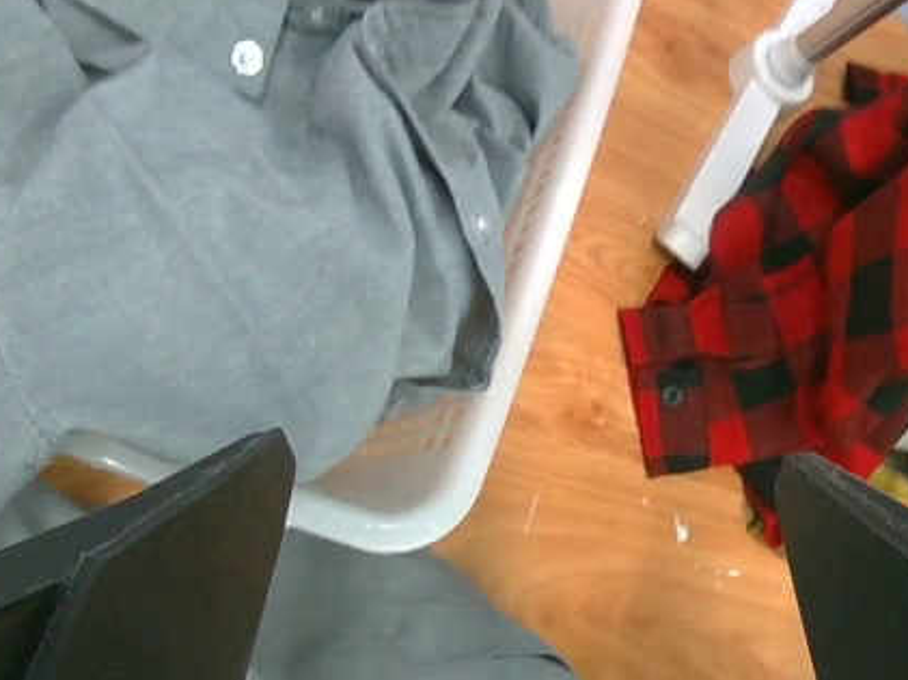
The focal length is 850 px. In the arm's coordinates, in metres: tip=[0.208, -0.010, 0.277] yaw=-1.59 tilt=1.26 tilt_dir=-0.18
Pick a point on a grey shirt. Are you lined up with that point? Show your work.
Grey shirt: at (173, 184)
Where the gripper would land if it went straight down: (281, 580)
Offset right in the image ≈ -0.069 m
Offset up in the image ≈ 0.108 m
Image right, in the arm's axes = (cos(yaw), sin(yaw)) = (cos(-1.59), sin(-1.59)) = (-0.019, -1.000)
Image up, in the arm's axes = (-sin(yaw), cos(yaw)) = (1.000, -0.019)
Move = offset right * image right + offset up * image up = -0.069 * (-0.019, -1.000) + 0.108 * (1.000, -0.019) = (0.109, 0.067) m
Goal = tip + move = (0.208, -0.010) + (0.109, 0.067) = (0.317, 0.057) m
Distance to move = sqrt(0.109^2 + 0.067^2) = 0.128 m
Lined up (within 0.02 m)? 0.128 >= 0.02, so no
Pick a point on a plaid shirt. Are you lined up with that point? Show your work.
Plaid shirt: at (874, 286)
Where the gripper would land if it went straight down: (281, 580)
Offset right in the image ≈ 0.242 m
Offset up in the image ≈ 0.143 m
Image right, in the arm's axes = (cos(yaw), sin(yaw)) = (cos(-1.59), sin(-1.59)) = (-0.019, -1.000)
Image up, in the arm's axes = (-sin(yaw), cos(yaw)) = (1.000, -0.019)
Move = offset right * image right + offset up * image up = 0.242 * (-0.019, -1.000) + 0.143 * (1.000, -0.019) = (0.138, -0.245) m
Goal = tip + move = (0.208, -0.010) + (0.138, -0.245) = (0.346, -0.255) m
Distance to move = sqrt(0.138^2 + (-0.245)^2) = 0.281 m
Lined up (within 0.02 m)? 0.281 >= 0.02, so no
